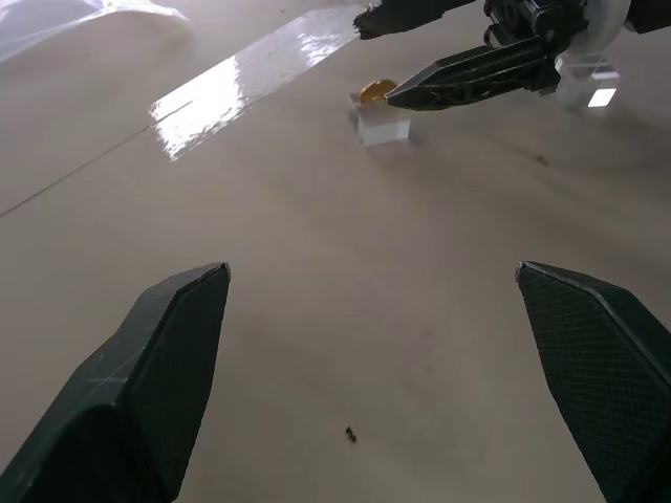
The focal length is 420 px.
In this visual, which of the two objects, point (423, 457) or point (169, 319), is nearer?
point (169, 319)

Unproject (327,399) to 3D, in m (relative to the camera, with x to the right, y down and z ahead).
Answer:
(-0.003, 0.049, 0.138)

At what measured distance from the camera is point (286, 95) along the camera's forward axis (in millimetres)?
255

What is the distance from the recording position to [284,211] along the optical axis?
0.194m

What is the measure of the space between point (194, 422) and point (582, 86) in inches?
9.77

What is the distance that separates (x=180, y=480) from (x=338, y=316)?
93 mm

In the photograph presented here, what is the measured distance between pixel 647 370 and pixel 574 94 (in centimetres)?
21.0

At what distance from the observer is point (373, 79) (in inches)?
9.86

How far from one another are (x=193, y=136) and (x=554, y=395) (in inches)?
8.95

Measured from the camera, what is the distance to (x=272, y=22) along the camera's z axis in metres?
0.331

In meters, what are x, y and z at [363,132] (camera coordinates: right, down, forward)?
(0.014, -0.065, 0.216)

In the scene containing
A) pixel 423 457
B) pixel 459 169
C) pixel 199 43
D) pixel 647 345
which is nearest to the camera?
pixel 647 345

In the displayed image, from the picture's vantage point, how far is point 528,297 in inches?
3.83

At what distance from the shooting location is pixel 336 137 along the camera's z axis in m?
0.221

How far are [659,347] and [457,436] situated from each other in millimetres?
84

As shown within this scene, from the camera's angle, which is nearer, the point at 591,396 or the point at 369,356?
the point at 591,396

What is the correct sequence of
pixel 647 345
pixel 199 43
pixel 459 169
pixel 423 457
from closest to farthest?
pixel 647 345 < pixel 423 457 < pixel 459 169 < pixel 199 43

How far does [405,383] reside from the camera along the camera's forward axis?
14.4 centimetres

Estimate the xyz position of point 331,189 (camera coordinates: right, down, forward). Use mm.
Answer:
(-2, -32, 201)

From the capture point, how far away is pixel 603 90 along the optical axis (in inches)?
8.67

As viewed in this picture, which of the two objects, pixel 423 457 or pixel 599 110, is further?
pixel 599 110

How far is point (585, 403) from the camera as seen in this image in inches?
2.87

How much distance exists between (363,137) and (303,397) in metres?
0.138
